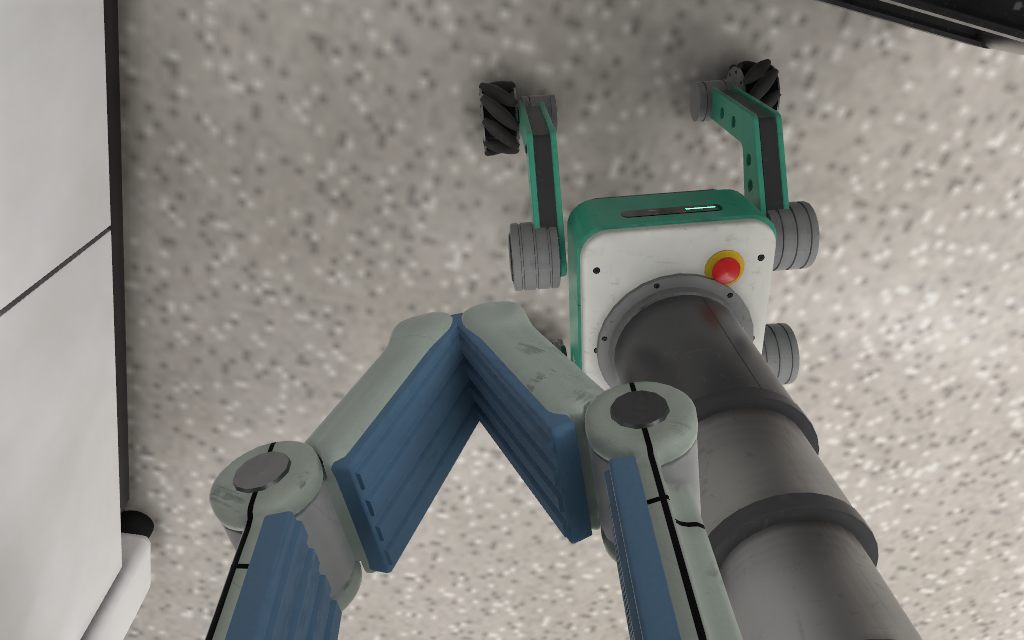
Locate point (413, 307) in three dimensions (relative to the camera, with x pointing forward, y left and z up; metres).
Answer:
(1.275, 0.183, 0.023)

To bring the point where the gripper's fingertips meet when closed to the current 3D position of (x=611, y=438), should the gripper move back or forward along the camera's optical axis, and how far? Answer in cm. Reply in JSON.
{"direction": "back", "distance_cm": 3.8}

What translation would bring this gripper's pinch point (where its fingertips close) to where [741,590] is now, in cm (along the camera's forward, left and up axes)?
(38.2, -17.8, -18.8)

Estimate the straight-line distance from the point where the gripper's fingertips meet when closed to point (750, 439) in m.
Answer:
0.52

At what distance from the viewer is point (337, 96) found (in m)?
1.09

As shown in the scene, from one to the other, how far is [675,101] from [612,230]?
430 mm

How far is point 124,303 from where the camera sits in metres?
1.24

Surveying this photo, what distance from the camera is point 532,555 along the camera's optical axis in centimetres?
160.2

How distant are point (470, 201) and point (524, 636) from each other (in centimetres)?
115.7

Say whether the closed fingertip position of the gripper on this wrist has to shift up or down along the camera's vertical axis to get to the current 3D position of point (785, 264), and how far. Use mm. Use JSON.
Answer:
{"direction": "up", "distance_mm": 84}

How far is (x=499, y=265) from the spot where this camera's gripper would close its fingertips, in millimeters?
1120

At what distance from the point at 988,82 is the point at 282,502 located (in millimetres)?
1373

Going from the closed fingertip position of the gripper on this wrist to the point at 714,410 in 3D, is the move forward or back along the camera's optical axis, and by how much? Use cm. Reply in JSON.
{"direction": "forward", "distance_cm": 50.4}

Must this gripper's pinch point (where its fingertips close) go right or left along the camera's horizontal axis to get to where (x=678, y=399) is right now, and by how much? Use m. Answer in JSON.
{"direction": "right", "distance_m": 0.030}

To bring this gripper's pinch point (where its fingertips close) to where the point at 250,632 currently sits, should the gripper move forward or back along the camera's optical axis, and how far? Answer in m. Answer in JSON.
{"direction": "back", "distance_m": 0.054}

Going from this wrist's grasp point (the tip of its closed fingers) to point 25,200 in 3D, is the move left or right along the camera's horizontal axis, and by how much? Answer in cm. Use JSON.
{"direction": "left", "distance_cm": 53.7}

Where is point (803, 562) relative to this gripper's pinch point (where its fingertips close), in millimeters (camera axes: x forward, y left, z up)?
(362, -215, -161)

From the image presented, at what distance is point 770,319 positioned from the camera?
1320mm

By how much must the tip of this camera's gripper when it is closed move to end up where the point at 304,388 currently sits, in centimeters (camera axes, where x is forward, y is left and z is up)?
(122.5, 40.0, -12.3)

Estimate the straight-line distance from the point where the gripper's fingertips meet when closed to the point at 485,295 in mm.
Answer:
1145
